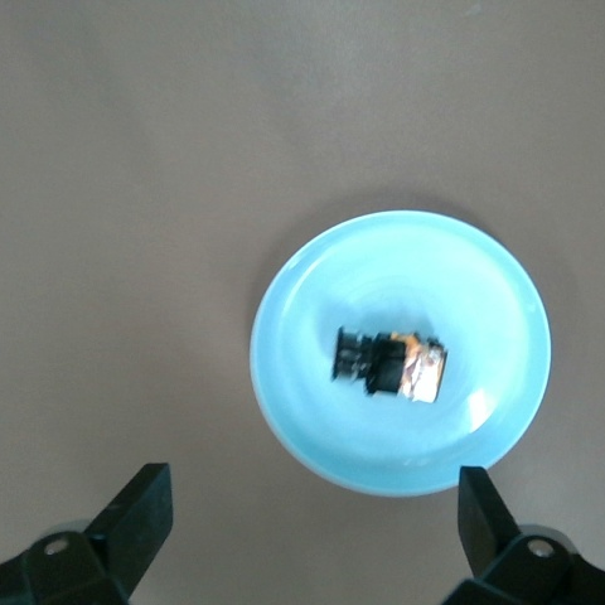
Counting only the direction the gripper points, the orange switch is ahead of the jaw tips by 13.7cm.
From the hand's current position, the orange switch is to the right.
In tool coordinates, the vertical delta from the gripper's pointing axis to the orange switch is 1.6cm up.
